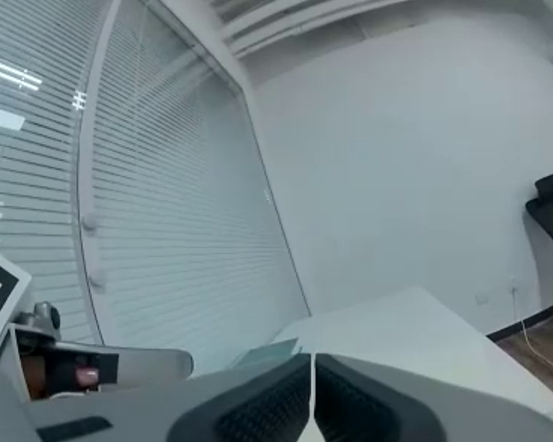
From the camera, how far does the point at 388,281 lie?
133.6cm

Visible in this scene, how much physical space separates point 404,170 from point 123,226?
61.01 inches

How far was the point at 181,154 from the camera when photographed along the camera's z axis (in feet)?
2.516

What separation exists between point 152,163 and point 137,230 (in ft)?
0.740

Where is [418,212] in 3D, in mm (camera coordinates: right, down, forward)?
(933, -67, 1315)

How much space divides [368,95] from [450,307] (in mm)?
1655

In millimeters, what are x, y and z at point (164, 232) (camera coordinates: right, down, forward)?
(-299, 27, 585)

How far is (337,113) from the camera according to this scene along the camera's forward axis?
5.227ft

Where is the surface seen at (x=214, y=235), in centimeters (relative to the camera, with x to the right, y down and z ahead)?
(-21.6, 4.8, 77.9)

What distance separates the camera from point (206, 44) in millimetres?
1232

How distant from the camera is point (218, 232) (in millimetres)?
808

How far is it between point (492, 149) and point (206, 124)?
6.022 feet

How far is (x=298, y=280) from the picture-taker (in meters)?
1.339

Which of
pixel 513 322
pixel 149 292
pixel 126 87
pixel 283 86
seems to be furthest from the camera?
pixel 283 86

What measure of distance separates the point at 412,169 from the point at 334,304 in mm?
1080

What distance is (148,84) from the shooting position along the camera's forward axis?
0.701 meters

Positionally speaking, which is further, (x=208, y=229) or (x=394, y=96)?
(x=394, y=96)

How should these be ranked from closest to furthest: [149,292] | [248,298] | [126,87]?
[149,292], [126,87], [248,298]

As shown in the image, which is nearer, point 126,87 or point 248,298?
point 126,87

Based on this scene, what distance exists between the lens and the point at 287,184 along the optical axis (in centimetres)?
165.5

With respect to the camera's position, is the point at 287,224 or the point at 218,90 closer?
the point at 218,90

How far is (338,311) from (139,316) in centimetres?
77.7

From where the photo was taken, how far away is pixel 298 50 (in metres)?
1.795
